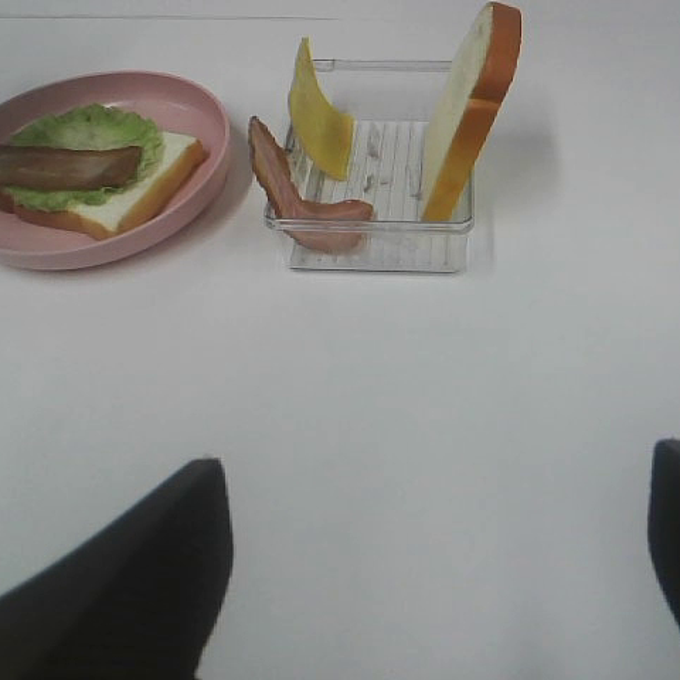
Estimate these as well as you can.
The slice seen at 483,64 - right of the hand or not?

Yes.

